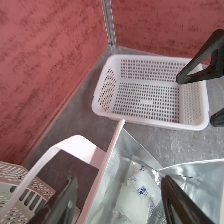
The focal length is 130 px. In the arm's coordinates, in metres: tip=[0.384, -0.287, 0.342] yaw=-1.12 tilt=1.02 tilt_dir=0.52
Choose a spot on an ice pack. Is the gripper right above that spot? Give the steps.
Ice pack: pixel (135, 196)
Spot straight below the gripper: (132, 189)
Gap right in the picture ~ 0.008 m
Gap up in the picture ~ -0.015 m
Picture right, in the arm's axes = (cos(yaw), sin(yaw)) = (cos(-1.12), sin(-1.12)) = (0.436, -0.900)
Picture up, in the arm's axes = (-sin(yaw), cos(yaw)) = (0.900, 0.436)
Move = gap right * picture right + gap up * picture up = 0.008 * (0.436, -0.900) + (-0.015) * (0.900, 0.436) = (-0.010, -0.014) m
Goal = tip + move = (0.384, -0.287) + (-0.010, -0.014) = (0.374, -0.301) m
Distance to move = sqrt((-0.010)**2 + (-0.014)**2) = 0.017 m
Lined up (within 0.02 m)? 0.017 < 0.02, so yes
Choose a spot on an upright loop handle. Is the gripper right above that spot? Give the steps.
Upright loop handle: pixel (77, 143)
Spot straight below the gripper: (132, 189)
Gap right in the picture ~ -0.056 m
Gap up in the picture ~ 0.042 m
Picture right, in the arm's axes = (cos(yaw), sin(yaw)) = (cos(-1.12), sin(-1.12)) = (0.436, -0.900)
Picture up, in the arm's axes = (-sin(yaw), cos(yaw)) = (0.900, 0.436)
Move = gap right * picture right + gap up * picture up = -0.056 * (0.436, -0.900) + 0.042 * (0.900, 0.436) = (0.013, 0.069) m
Goal = tip + move = (0.384, -0.287) + (0.013, 0.069) = (0.397, -0.218) m
Distance to move = sqrt(0.013**2 + 0.069**2) = 0.070 m
Lined up (within 0.02 m)? 0.070 >= 0.02, so no
